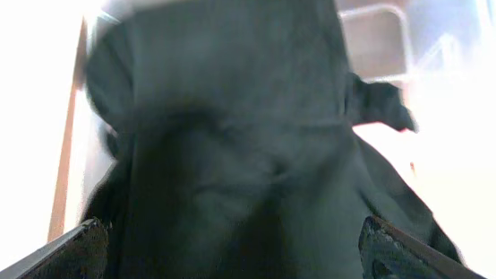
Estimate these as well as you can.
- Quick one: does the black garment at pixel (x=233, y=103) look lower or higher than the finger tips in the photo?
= higher
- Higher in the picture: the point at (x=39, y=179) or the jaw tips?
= the point at (x=39, y=179)
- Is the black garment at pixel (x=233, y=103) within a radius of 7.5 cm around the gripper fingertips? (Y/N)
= N
